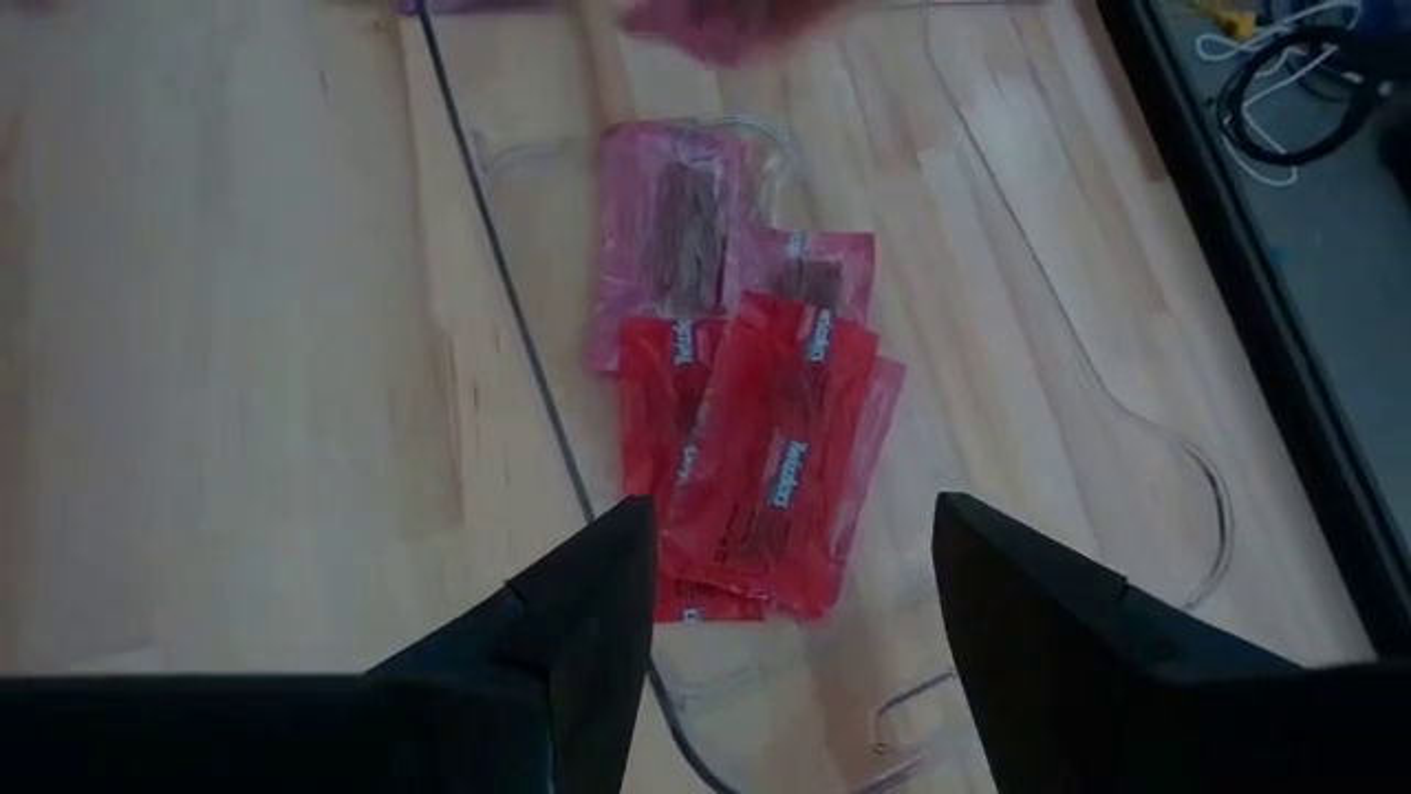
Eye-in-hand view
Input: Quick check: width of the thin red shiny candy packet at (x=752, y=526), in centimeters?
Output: 6.5 cm.
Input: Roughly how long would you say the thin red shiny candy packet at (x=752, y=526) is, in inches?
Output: 4.4 in.
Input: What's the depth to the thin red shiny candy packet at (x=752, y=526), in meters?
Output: 0.252 m.
